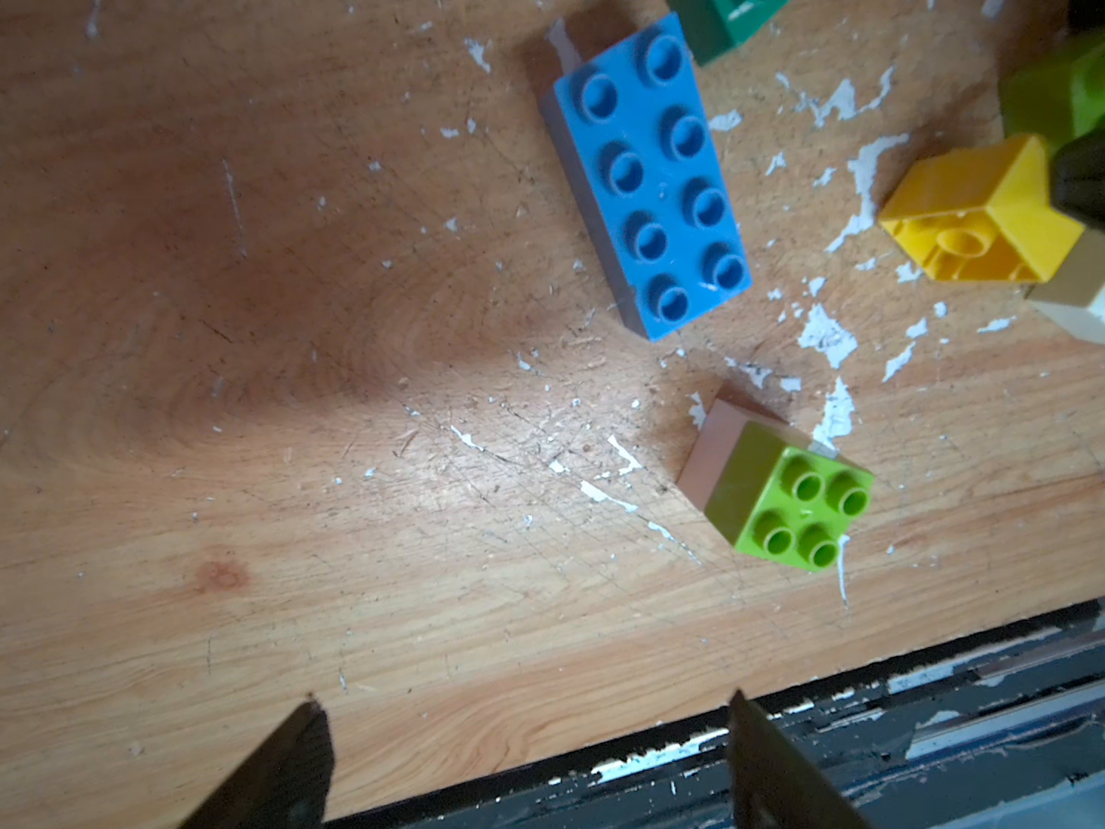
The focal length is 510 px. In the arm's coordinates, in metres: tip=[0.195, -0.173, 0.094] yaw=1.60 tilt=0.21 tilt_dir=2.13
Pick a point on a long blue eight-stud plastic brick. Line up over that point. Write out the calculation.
Long blue eight-stud plastic brick: pixel (626, 118)
Where the gripper would land: (476, 510)
Gap right in the image ≈ 0.037 m
Gap up in the image ≈ 0.104 m
Image right, in the arm's axes = (cos(yaw), sin(yaw)) = (cos(1.60), sin(1.60)) = (-0.029, 1.000)
Image up, in the arm's axes = (-sin(yaw), cos(yaw)) = (-1.000, -0.029)
Move = gap right * image right + gap up * image up = 0.037 * (-0.029, 1.000) + 0.104 * (-1.000, -0.029) = (-0.105, 0.034) m
New position = tip + move = (0.195, -0.173) + (-0.105, 0.034) = (0.090, -0.139) m
Length of the move = sqrt((-0.105)^2 + 0.034^2) = 0.110 m
Already lined up (within 0.02 m)? 0.110 >= 0.02, so no
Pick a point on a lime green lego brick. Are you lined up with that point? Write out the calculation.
Lime green lego brick: pixel (786, 498)
Where the gripper would land: (476, 510)
Gap right in the image ≈ 0.082 m
Gap up in the image ≈ 0.016 m
Image right, in the arm's axes = (cos(yaw), sin(yaw)) = (cos(1.60), sin(1.60)) = (-0.029, 1.000)
Image up, in the arm's axes = (-sin(yaw), cos(yaw)) = (-1.000, -0.029)
Move = gap right * image right + gap up * image up = 0.082 * (-0.029, 1.000) + 0.016 * (-1.000, -0.029) = (-0.018, 0.082) m
New position = tip + move = (0.195, -0.173) + (-0.018, 0.082) = (0.177, -0.091) m
Length of the move = sqrt((-0.018)^2 + 0.082^2) = 0.084 m
Lined up (within 0.02 m)? 0.084 >= 0.02, so no
